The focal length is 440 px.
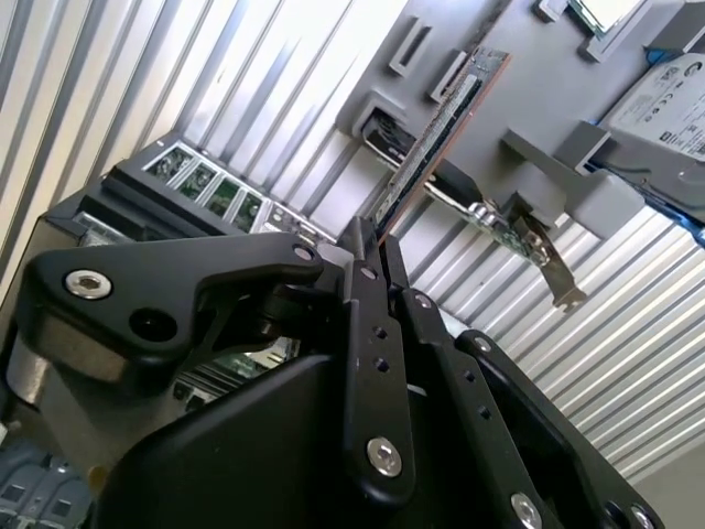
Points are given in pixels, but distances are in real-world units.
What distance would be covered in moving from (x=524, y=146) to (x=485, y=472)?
28.1 centimetres

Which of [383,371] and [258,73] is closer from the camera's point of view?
[383,371]

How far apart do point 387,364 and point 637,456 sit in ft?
2.009

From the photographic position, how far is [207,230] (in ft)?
0.768

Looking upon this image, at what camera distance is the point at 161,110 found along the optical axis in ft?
1.074

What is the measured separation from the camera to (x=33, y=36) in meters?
0.303

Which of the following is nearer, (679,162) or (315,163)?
(679,162)

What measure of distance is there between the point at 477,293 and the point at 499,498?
14.54 inches

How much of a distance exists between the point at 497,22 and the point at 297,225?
204 millimetres

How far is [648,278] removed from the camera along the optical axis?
41.4 cm

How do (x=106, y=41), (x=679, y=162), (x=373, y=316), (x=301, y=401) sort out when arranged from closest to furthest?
(x=301, y=401)
(x=373, y=316)
(x=679, y=162)
(x=106, y=41)

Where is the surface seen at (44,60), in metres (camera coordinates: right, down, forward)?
(-0.220, -0.146, 0.310)

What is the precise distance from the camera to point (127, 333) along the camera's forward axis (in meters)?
0.063

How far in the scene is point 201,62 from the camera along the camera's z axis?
312 millimetres

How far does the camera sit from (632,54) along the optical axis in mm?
312

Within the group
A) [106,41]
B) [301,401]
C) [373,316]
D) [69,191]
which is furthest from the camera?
[69,191]

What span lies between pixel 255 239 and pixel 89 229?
0.141 metres

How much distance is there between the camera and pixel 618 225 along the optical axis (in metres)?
0.231

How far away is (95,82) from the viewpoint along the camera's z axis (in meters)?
0.317

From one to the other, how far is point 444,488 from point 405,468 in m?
0.012

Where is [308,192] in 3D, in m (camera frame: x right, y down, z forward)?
(-0.035, -0.059, 0.362)

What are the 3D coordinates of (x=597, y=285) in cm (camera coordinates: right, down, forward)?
(23.7, 2.2, 41.7)
